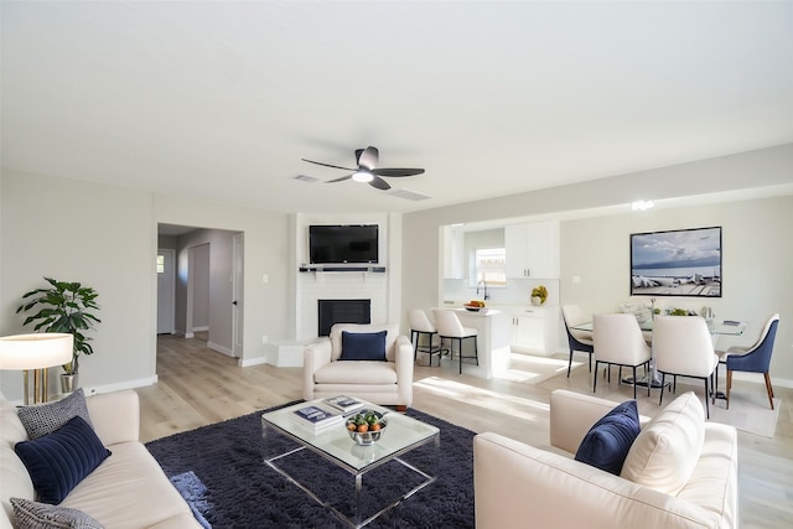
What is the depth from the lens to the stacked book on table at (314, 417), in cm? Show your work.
Edge pixels: (291, 414), (343, 419)
True span across the view ≈ 35.9 cm
Span in pixels = √((343 − 291)² + (419 − 414)²) = 52 px
Focal length ≈ 380 px
Distance = focal length × true span / span in pixels = 380 × 35.9 / 52 = 262.3 cm
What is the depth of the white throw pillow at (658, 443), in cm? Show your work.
Edge pixels: (692, 391), (649, 488)
True span across the view ≈ 36.7 cm
Span in pixels = √((692 − 649)² + (488 − 391)²) = 106 px
Distance = focal length × true span / span in pixels = 380 × 36.7 / 106 = 131.6 cm
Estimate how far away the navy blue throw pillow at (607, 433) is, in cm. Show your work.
Edge pixels: (631, 400), (599, 469)
True span across the view ≈ 29.4 cm
Span in pixels = √((631 − 599)² + (469 − 400)²) = 76 px
Distance = focal length × true span / span in pixels = 380 × 29.4 / 76 = 147.0 cm
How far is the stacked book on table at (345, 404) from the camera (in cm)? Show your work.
Edge pixels: (323, 401), (362, 404)
True span across the view ≈ 29.9 cm
Span in pixels = √((362 − 323)² + (404 − 401)²) = 39 px
Distance = focal length × true span / span in pixels = 380 × 29.9 / 39 = 291.3 cm
